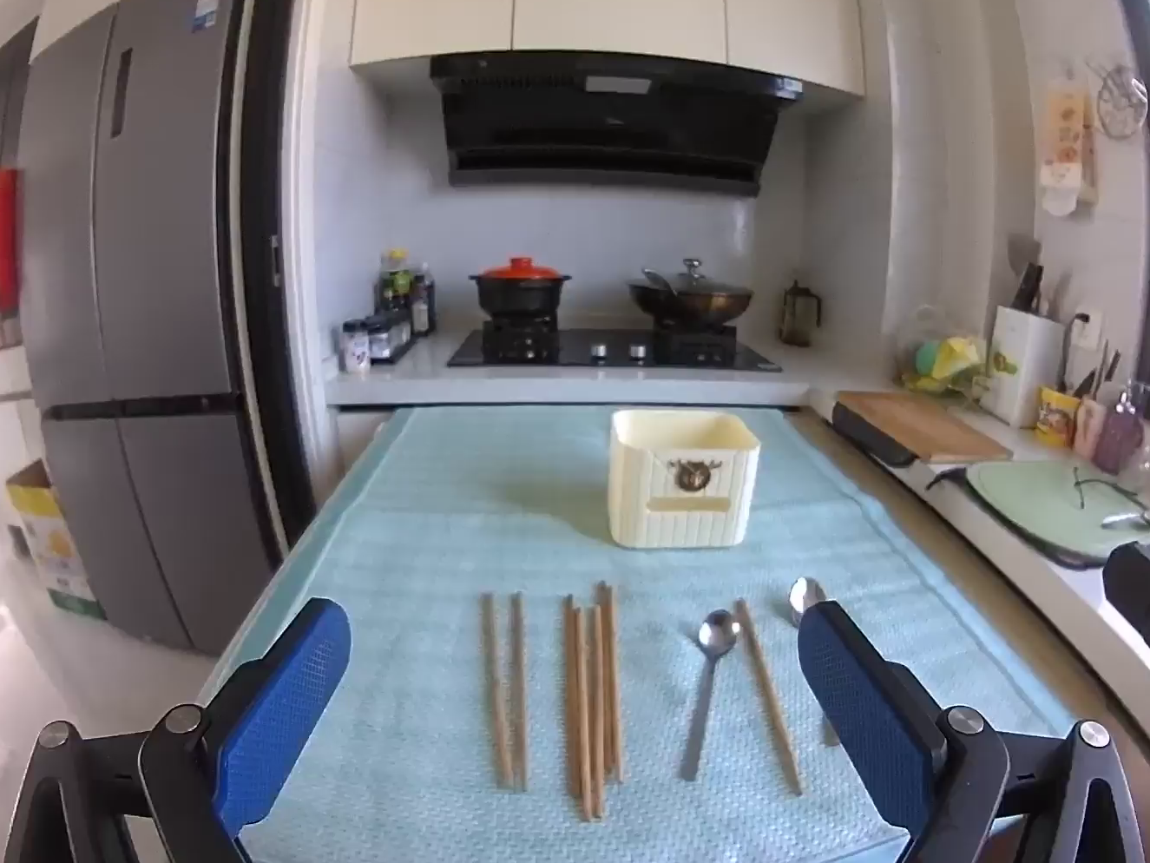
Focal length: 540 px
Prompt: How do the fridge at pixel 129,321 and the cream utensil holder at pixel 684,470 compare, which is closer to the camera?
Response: the cream utensil holder

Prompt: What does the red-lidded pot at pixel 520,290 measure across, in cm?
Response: 20.1 cm

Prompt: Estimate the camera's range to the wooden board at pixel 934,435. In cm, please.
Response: 74.3 cm

